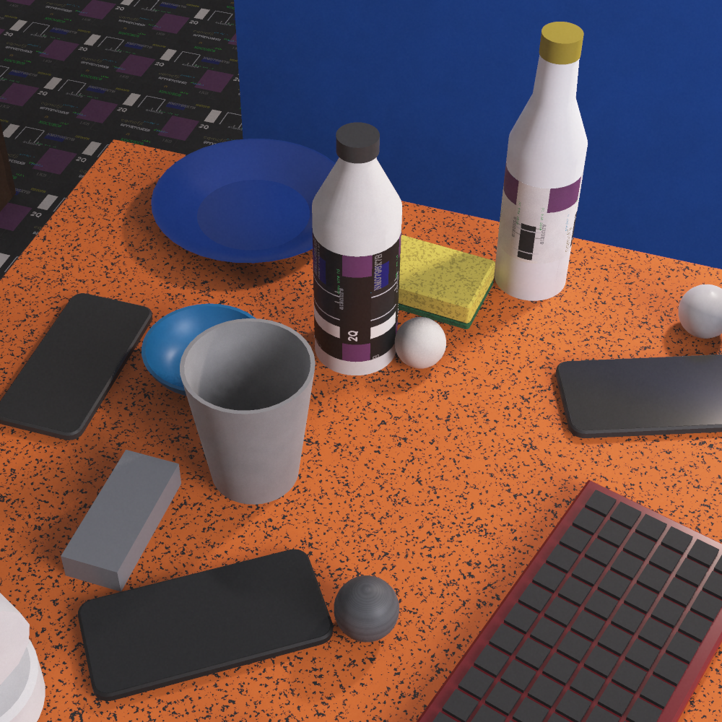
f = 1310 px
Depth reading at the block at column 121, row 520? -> 885 millimeters
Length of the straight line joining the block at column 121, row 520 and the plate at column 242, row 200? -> 378 millimeters
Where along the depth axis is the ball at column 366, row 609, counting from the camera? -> 817 millimeters
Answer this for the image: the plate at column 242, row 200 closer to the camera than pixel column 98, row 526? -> No
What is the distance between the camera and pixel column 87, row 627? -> 840 millimeters
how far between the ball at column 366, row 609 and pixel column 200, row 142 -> 1696 millimeters
